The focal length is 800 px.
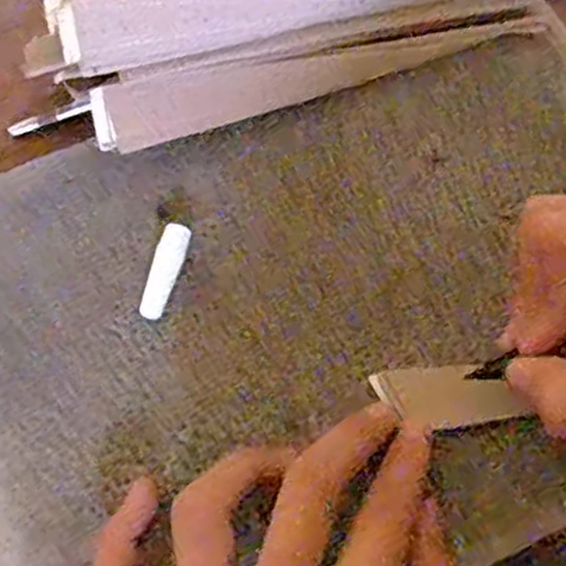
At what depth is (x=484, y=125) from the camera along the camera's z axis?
0.334 metres

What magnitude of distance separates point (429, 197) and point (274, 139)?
69 millimetres

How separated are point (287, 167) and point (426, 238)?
64 mm

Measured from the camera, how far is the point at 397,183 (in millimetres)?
326

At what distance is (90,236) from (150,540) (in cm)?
11.9

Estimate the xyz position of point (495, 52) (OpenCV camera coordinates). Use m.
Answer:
(0.093, -0.101, 0.338)

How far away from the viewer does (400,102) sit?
0.334 m

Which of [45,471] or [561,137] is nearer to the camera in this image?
[45,471]

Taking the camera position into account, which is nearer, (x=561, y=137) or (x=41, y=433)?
(x=41, y=433)

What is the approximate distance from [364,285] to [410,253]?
0.076ft

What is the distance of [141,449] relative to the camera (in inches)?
11.52

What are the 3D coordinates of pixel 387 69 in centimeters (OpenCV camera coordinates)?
(4.5, -9.1, 33.2)

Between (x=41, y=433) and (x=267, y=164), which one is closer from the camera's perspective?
(x=41, y=433)

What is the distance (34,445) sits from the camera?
11.62 inches

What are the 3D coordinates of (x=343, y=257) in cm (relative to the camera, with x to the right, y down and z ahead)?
(2.4, -1.1, 31.8)

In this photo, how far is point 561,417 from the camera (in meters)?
0.239

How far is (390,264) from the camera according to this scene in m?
0.317

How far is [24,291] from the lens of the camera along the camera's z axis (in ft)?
1.031

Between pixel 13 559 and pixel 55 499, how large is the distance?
0.022 metres

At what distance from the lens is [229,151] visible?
1.091ft

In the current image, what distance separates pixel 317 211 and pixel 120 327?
89 millimetres
